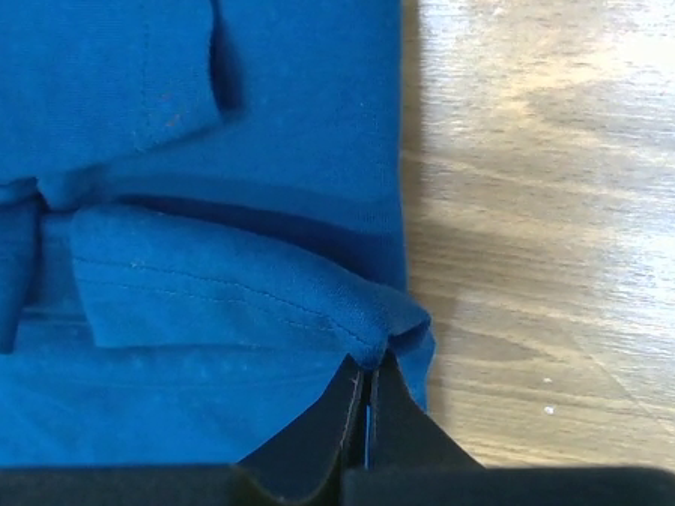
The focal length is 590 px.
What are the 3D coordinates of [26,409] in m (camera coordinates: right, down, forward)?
(-0.114, 0.058, 0.225)

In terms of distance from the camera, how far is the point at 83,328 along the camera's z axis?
0.620 feet

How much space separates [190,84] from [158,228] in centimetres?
3.9

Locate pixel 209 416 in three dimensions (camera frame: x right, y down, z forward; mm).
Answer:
(-43, 56, 204)

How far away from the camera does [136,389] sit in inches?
7.99

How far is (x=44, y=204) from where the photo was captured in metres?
0.181

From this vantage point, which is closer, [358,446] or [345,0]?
[358,446]

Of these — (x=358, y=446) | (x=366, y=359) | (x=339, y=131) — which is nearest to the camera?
(x=358, y=446)

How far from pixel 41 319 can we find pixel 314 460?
0.460 ft

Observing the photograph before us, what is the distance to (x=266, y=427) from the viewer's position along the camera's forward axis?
199mm

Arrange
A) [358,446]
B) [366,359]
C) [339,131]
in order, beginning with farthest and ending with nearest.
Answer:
[339,131], [366,359], [358,446]

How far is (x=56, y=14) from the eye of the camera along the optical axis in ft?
0.524

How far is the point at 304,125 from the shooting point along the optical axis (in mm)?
157

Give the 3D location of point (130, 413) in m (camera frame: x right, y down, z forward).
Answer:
(-0.073, 0.057, 0.212)

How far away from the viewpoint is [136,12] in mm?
153

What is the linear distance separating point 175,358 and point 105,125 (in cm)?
7.2

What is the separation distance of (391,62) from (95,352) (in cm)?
12.7

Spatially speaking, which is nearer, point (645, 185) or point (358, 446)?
point (358, 446)

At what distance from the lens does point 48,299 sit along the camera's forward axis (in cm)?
18.4

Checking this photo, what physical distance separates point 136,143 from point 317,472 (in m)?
0.113

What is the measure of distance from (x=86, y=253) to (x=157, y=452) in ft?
0.291

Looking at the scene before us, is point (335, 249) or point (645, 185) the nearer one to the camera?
point (645, 185)

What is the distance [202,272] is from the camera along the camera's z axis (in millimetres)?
158
